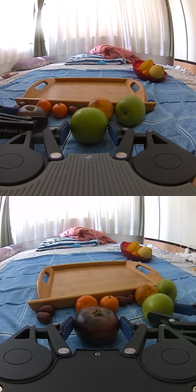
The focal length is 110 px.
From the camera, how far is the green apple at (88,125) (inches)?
Estimated at 4.8 inches.
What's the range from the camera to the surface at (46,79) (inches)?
Roughly 16.6 inches from the viewpoint.
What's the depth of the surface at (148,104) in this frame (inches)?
Looks like 9.5 inches.
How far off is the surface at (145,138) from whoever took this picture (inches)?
Somewhere near 3.3 inches.
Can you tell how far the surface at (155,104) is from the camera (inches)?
9.5 inches, roughly.
